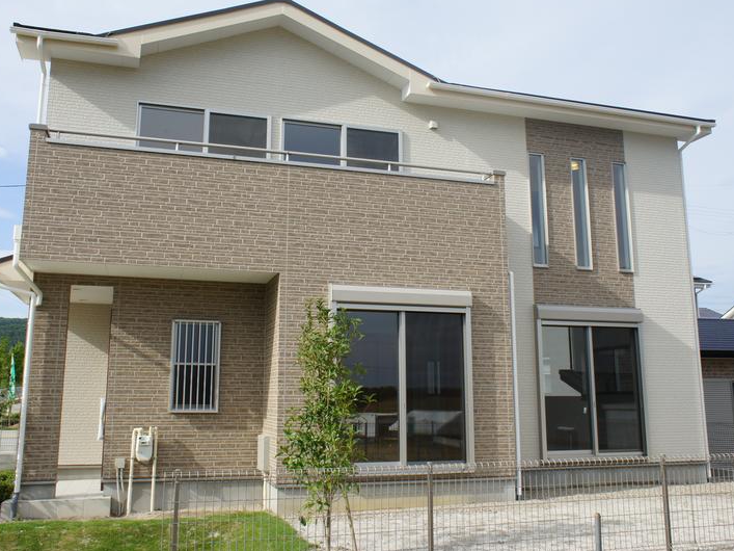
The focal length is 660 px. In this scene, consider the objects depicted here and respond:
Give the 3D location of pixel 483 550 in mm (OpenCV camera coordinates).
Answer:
(1311, 3099, 7462)

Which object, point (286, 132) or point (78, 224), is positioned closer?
point (78, 224)

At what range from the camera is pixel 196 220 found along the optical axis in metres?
9.85

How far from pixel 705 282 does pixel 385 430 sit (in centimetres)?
1688

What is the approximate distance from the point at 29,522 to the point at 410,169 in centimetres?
846

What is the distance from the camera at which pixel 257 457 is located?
10.4 meters

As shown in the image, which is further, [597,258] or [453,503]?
[597,258]

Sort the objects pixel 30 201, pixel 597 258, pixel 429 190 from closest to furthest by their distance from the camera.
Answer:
pixel 30 201 < pixel 429 190 < pixel 597 258

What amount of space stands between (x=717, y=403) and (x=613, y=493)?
7761 mm

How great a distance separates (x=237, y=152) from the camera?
1163 cm

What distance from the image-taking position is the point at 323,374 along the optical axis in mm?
7594

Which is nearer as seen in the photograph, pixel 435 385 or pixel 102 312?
pixel 435 385

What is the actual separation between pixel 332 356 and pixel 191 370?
155 inches

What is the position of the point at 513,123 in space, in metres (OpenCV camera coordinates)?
(3.00, -3.13, 13.53)

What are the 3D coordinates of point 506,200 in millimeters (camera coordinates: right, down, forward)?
(2737, -1487, 12979)

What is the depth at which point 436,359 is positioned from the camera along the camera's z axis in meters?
10.5

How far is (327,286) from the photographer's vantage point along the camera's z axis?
10.2 meters

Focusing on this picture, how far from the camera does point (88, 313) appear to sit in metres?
12.2

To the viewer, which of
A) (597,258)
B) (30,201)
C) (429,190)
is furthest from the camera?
(597,258)

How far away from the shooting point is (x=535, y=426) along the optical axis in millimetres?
12284

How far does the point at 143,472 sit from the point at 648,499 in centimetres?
729

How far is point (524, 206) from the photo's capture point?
43.4 feet

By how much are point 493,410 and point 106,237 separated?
6586 millimetres
